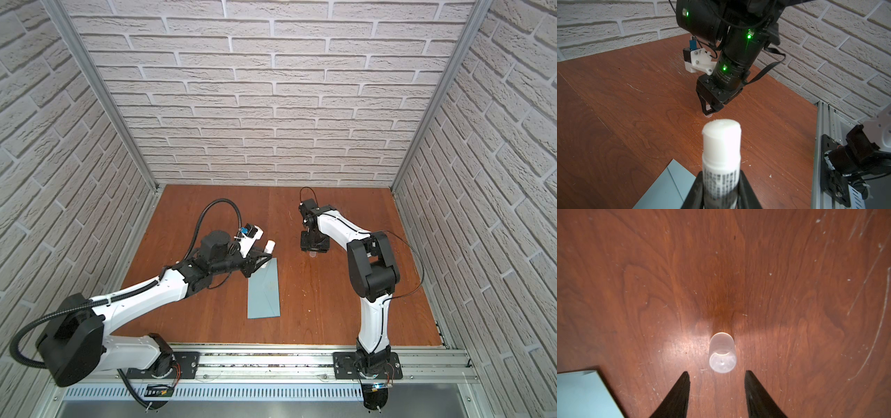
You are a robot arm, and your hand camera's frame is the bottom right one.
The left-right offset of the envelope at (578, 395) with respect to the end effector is 17.4 cm to the left.
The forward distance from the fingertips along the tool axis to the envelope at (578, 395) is 2.8 cm.
